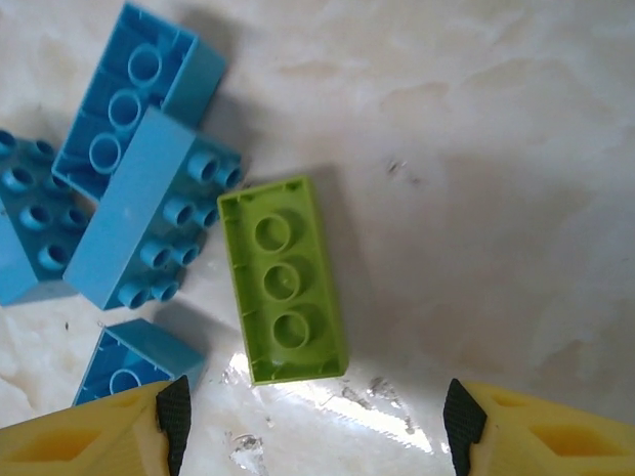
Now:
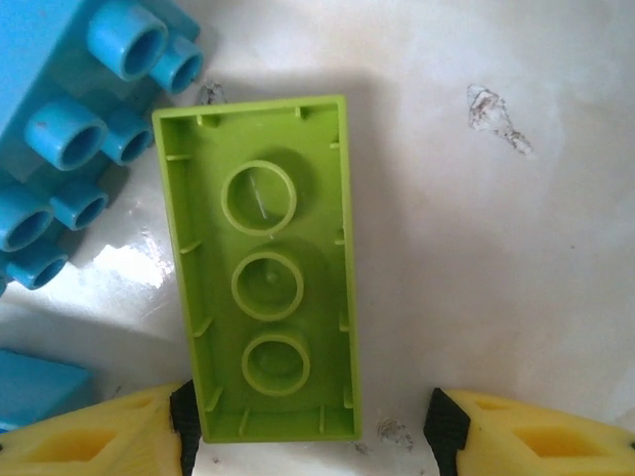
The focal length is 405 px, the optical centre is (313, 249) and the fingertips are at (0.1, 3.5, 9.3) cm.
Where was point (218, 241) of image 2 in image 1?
[254, 261]
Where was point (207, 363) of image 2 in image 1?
[252, 333]
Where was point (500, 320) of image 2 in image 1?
[435, 297]
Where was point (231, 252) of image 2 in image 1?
[261, 267]
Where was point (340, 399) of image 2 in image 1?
[333, 355]
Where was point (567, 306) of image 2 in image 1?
[479, 282]
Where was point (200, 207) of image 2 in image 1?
[243, 244]
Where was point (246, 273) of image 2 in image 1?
[269, 277]
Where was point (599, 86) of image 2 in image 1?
[456, 148]
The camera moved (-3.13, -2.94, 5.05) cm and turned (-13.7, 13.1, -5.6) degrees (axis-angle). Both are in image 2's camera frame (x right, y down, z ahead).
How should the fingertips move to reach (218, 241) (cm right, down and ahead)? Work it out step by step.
Same point in image 1: (254, 261)
Lens distortion: small
Corrected for the turn = (254, 261) rotated by (13.7, -13.1, 5.6) degrees = (155, 149)
Parallax in y = 149 - 241 = -92 px
Pixels from centre = 149 - 249 = -100 px
Depth = (focal length × move down - pixels from centre × move ahead) / parallax = (405 × (-2.94) - (-100) × 5.05) / (-92) = (-1190.7 - (-505)) / (-92) = -685.7 / (-92) = 7.5 cm
Right of the camera = (x - centre x) × depth / focal length = (218 - 313) × 7.5 / 405 = -1.8 cm
Down from the camera = (y - centre y) × depth / focal length = (241 - 249) × 7.5 / 405 = -0.1 cm
From the fingertips = (right, down, depth) - fingertips = (-1.8, -0.1, 7.5) - (0.1, 3.5, 9.3) = (-1.9, -3.6, -1.8) cm
If I closed now, would that point be between the fingertips? no
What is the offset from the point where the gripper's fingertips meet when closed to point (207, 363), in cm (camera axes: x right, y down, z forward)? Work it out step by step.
Same point in image 1: (252, 333)
Lens distortion: small
Corrected for the turn = (252, 333) rotated by (13.7, -13.1, 5.6) degrees = (150, 226)
Parallax in y = 226 - 363 = -137 px
Pixels from centre = 226 - 249 = -23 px
Depth = (focal length × move down - pixels from centre × move ahead) / parallax = (405 × (-2.94) - (-23) × 5.05) / (-137) = (-1190.7 - (-116.15)) / (-137) = -1074.55 / (-137) = 7.8 cm
Right of the camera = (x - centre x) × depth / focal length = (207 - 313) × 7.8 / 405 = -2.0 cm
Down from the camera = (y - centre y) × depth / focal length = (363 - 249) × 7.8 / 405 = 2.2 cm
From the fingertips = (right, down, depth) - fingertips = (-2.0, 2.2, 7.8) - (0.1, 3.5, 9.3) = (-2.1, -1.3, -1.5) cm
If I closed now, would that point be between the fingertips? no
